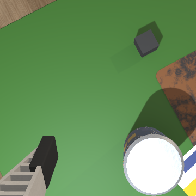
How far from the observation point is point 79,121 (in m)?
0.397

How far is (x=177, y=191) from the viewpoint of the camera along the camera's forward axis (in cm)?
37.5

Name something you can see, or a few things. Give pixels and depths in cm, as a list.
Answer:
- can (152, 161): 27.4 cm
- block (146, 43): 35.9 cm

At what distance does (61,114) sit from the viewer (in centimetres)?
40.1

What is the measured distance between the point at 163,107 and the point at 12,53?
27.1cm

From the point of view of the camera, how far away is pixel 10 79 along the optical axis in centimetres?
41.2

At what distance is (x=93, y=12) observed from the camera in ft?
1.312

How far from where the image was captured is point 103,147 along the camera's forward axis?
15.39 inches

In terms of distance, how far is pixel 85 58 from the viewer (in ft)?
1.309

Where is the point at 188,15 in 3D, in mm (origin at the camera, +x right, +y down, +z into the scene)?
(152, -140, 382)

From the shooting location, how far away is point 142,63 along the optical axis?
1.272 feet

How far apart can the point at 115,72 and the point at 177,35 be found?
0.404 feet

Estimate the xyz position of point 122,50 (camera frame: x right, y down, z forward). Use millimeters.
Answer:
(42, -80, 392)
